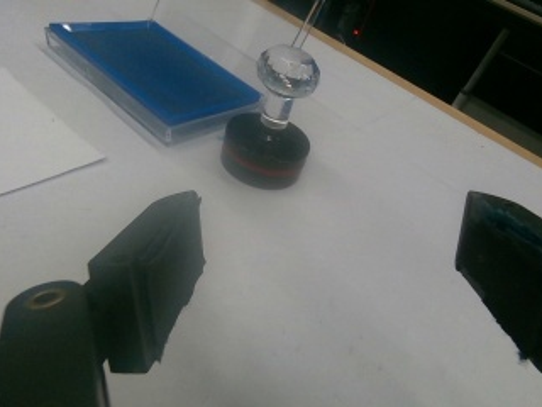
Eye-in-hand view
From this vantage point, how far off is the surface at x=165, y=356, in mm? Number only.
138
From this vantage point, how far off is the surface at x=324, y=389, in mm? Number only.
143
From this vantage point, how far off is the surface at x=507, y=128, in mm? Number only.
1495
From this vantage point, how far off is the surface at x=241, y=292, in mm? Number only.
166
From this vantage point, how far off is the surface at x=363, y=263, in mm? Number only.
199
